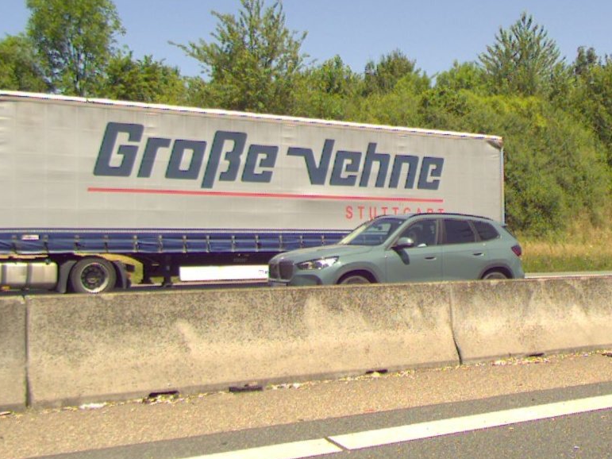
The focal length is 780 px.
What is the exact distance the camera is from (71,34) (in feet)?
99.8

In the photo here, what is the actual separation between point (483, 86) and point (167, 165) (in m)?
34.3

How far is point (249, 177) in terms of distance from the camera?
60.9ft

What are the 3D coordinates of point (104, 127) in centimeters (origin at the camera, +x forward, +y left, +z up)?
(1706, 424, 208)

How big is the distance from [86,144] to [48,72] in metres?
15.4

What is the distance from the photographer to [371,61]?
5009 centimetres

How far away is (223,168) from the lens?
60.1 ft

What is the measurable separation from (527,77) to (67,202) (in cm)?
3469

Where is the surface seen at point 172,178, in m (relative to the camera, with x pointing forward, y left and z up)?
(17.76, 2.94, 1.09)

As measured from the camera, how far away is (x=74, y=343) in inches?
245

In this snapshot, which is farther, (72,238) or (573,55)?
(573,55)

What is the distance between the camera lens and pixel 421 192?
2091cm

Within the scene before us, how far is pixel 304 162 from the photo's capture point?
63.3 ft

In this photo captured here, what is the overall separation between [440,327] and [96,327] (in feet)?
10.9

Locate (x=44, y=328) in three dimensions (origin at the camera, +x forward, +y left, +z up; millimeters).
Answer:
(6213, 1983, -725)

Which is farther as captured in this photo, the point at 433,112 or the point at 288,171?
the point at 433,112

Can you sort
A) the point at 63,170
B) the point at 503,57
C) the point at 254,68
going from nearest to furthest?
1. the point at 63,170
2. the point at 254,68
3. the point at 503,57

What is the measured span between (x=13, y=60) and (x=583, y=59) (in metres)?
38.0

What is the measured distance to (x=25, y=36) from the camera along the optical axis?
2990 cm

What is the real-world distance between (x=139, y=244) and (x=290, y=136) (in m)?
4.43

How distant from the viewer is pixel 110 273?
17.2 meters

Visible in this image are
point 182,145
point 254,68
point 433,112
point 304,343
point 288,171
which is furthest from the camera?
point 433,112

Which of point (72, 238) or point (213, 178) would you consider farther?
point (213, 178)
